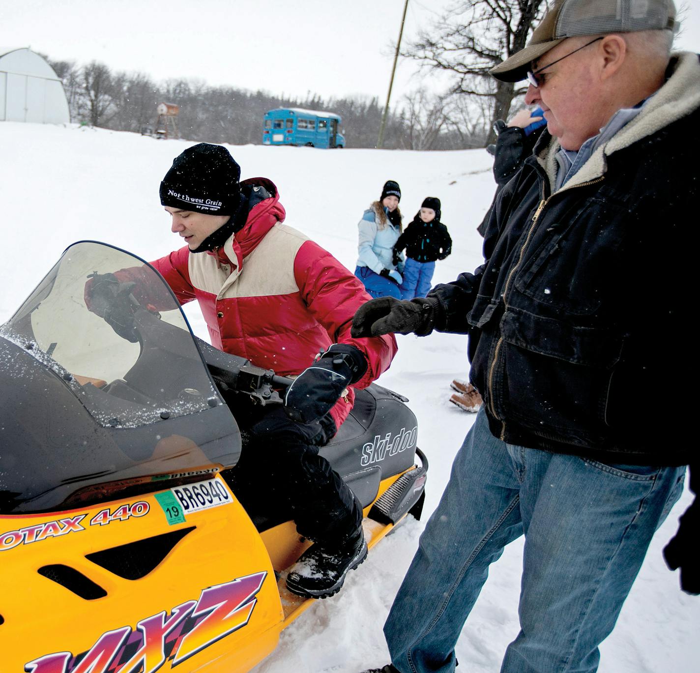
Work out how far the young man in red jacket seen at (278, 336) is from the eyeglasses seen at (536, 72). Answer in a sentence.
Going straight from the young man in red jacket seen at (278, 336) to the eyeglasses seen at (536, 72) covers 0.95m.

Give the true size of the eyeglasses seen at (536, 72) along its longest axis. Answer in a sentence.
The longest measurement of the eyeglasses seen at (536, 72) is around 0.17m.

Can you estimate how wide the young man in red jacket seen at (278, 336) actually is? Answer in a sentence.
The breadth of the young man in red jacket seen at (278, 336) is about 0.46m.

Find the depth of the eyeglasses seen at (536, 72). Answer in a sentence.
Judging by eye, the eyeglasses seen at (536, 72) are 1.51m from the camera.

Edge to edge, how wide is the black winter boot seen at (326, 567)? Answer in a sentence.
The breadth of the black winter boot seen at (326, 567) is about 0.13m.

How far is the black winter boot seen at (326, 567) from where the picture was taken? Answer in a sentence.
The scene depth at the black winter boot seen at (326, 567) is 2.01m.

